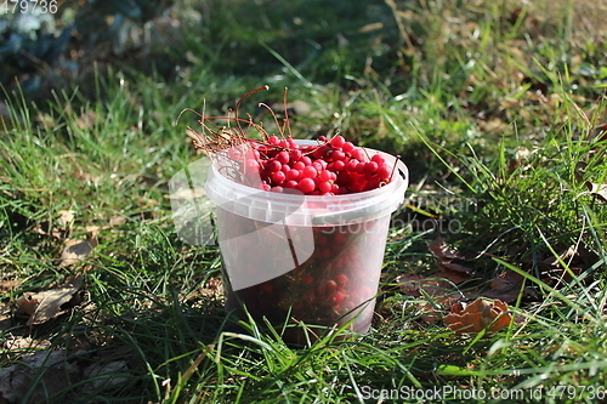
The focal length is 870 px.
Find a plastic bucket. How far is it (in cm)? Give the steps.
Position in the image: (305, 252)
Opposite edges: (222, 255), (385, 245)
Size in the image = sqrt((385 - 222)^2 + (255 - 245)^2) = 163 px
Real size: about 10.8 cm
Distance = focal length * real size / size in the image = 870 * 10.8 / 163 = 57.6 cm
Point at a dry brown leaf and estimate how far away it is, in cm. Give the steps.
Position in the image: (478, 316)
Opposite edges: (443, 319), (510, 314)
Size in the image = sqrt((510 - 443)^2 + (319 - 314)^2) = 67 px
Real size: about 4.5 cm
Distance = focal length * real size / size in the image = 870 * 4.5 / 67 = 58.4 cm
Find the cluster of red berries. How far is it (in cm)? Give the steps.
Position in the image: (315, 166)
Opposite edges: (244, 163), (390, 171)
Size in the image = sqrt((390 - 244)^2 + (171 - 163)^2) = 146 px
Real size: about 9.8 cm
Distance = focal length * real size / size in the image = 870 * 9.8 / 146 = 58.4 cm
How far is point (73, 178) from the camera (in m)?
0.813
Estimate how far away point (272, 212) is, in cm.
55.6
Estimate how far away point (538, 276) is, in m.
0.644
